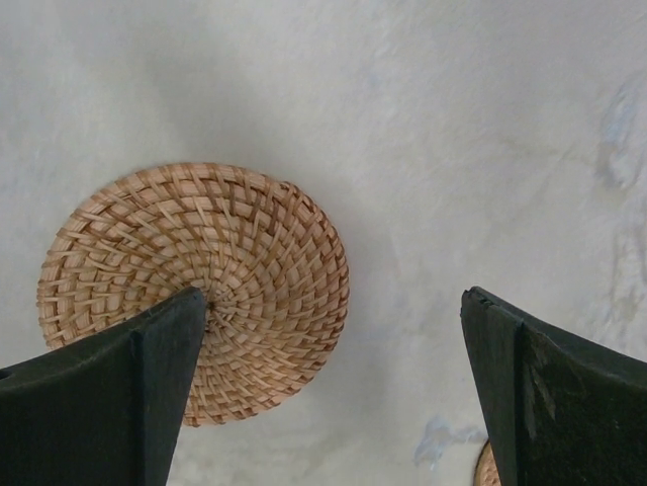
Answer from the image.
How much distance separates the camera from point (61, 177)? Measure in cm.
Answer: Approximately 13.6 centimetres.
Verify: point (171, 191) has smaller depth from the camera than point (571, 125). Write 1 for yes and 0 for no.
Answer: 1
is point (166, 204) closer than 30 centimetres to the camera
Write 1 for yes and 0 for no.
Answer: 1
